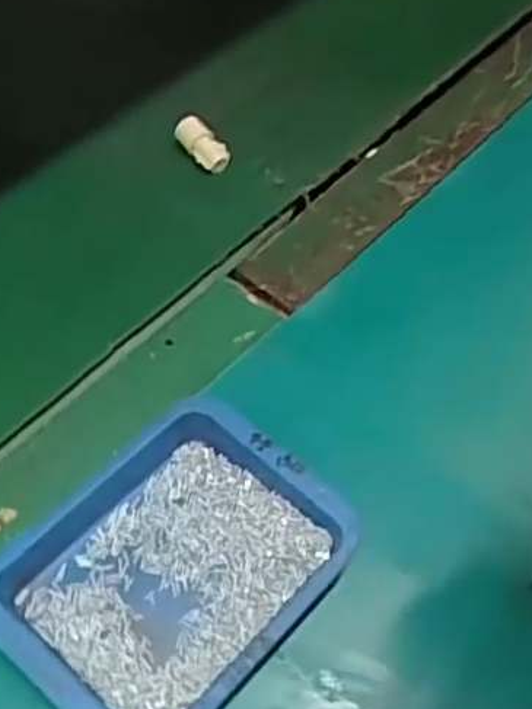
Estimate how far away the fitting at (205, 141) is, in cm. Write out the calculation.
Endpoints: (179, 120), (225, 168)
Real size ≈ 4.6 cm
Size in the image = √((225 - 179)² + (168 - 120)²) = 66 px
Focal length ≈ 880 px
Depth = focal length · real size / size in the image = 880 · 4.6 / 66 = 61.3 cm
